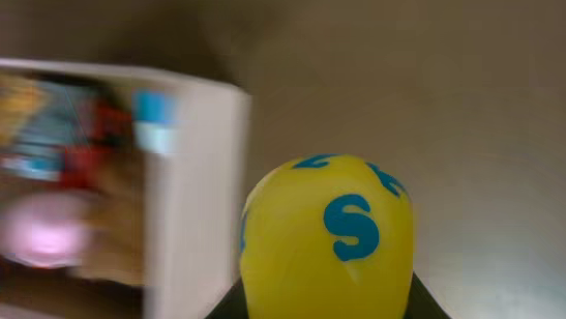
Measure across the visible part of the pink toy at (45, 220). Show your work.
True size ≈ 5.8 cm
Endpoints: (45, 194), (45, 267)
Size in pixels = 267 - 194 = 73 px
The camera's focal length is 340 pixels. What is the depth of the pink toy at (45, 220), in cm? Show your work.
Distance from the camera = focal length · true size / size in pixels = 340 · 5.8 / 73 = 27.0 cm
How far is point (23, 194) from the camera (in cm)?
29.1
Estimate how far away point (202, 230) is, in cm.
25.6
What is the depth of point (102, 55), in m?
0.33
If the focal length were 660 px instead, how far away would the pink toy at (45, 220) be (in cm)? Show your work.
Distance from the camera = focal length · true size / size in pixels = 660 · 5.8 / 73 = 52.4 cm
